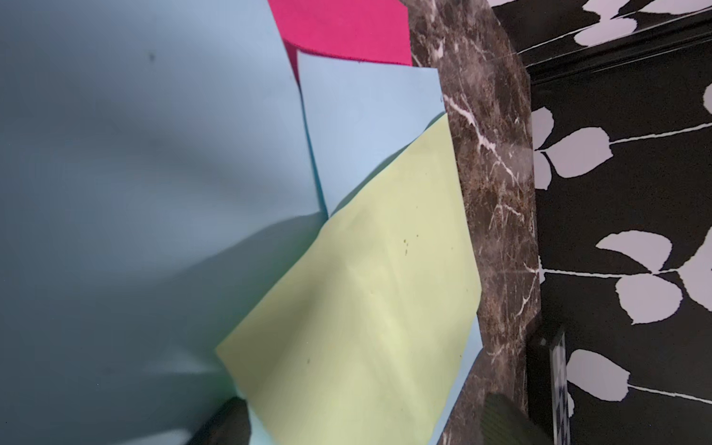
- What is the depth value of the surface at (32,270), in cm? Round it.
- 7 cm.
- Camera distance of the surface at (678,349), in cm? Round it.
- 48 cm.
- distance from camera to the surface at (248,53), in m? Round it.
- 0.11 m.
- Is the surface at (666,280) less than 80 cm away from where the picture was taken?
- Yep.
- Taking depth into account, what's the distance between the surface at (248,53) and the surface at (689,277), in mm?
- 666 mm.
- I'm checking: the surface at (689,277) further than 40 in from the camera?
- Nope.
